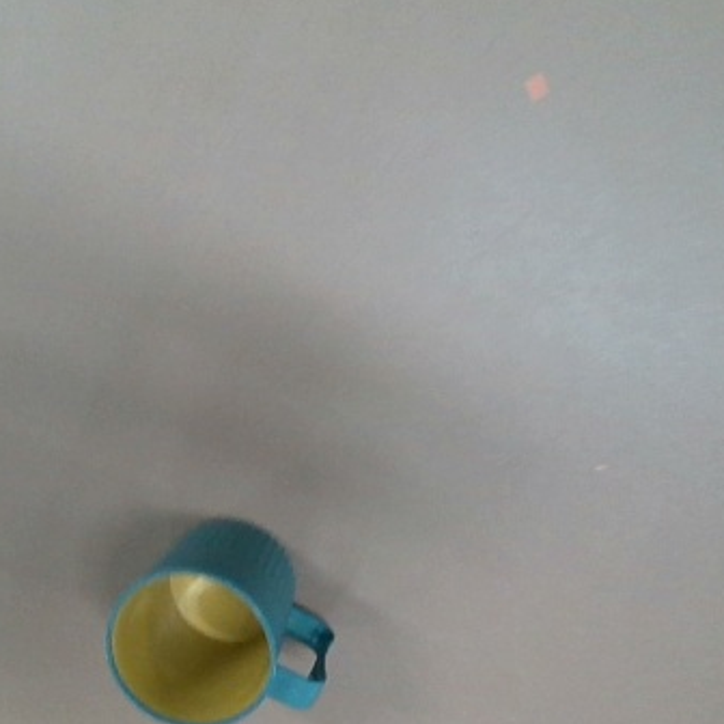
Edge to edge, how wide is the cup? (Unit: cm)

10.1 centimetres.

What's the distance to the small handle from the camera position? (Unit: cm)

40.2 centimetres.

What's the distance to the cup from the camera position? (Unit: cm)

48.4 centimetres.

